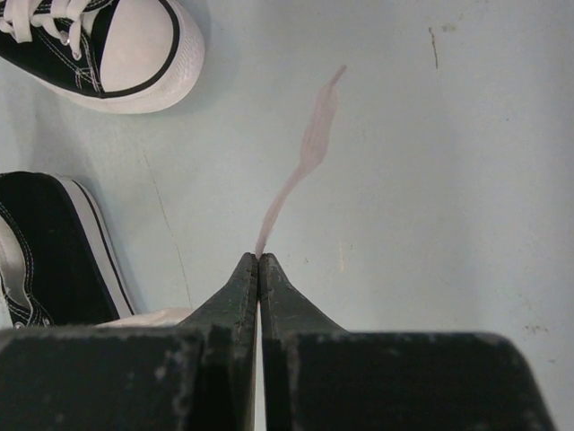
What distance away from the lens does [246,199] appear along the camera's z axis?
26.7 cm

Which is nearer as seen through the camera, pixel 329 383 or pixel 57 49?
pixel 329 383

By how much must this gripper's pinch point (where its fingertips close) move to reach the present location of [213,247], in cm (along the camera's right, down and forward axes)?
(-4.1, 0.5, 12.3)

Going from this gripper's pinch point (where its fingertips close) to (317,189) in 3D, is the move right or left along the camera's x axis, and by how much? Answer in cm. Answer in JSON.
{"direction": "right", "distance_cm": 3.1}

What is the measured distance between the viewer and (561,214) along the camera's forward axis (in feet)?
0.79

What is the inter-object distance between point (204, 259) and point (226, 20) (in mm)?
167

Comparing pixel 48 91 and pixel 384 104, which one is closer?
pixel 384 104

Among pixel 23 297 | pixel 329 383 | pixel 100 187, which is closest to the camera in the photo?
pixel 329 383

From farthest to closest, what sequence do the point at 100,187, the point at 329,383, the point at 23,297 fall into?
the point at 100,187
the point at 23,297
the point at 329,383

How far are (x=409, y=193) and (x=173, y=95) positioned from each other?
0.17 m

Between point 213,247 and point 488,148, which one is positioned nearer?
point 488,148

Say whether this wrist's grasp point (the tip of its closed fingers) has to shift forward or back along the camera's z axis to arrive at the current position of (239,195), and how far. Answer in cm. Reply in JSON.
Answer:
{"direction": "forward", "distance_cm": 11.8}

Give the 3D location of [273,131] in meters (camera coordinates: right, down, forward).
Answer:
(-0.010, -0.057, 0.261)

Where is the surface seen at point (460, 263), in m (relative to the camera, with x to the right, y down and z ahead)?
(0.108, 0.030, 0.249)

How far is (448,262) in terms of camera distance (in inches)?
9.83

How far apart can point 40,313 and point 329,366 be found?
261 mm

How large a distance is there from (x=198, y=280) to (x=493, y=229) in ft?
0.64

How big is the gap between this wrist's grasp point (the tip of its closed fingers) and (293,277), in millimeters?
119

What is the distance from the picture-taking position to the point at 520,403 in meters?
0.03

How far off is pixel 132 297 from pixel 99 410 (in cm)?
27.7

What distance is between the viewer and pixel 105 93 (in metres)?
0.25

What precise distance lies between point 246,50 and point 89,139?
0.14 metres

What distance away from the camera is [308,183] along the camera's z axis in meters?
0.26

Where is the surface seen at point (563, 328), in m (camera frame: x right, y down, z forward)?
(0.166, 0.068, 0.242)

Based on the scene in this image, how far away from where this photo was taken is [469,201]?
0.25 metres

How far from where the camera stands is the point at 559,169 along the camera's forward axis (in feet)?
0.78

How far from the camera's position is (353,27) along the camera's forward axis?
250 millimetres
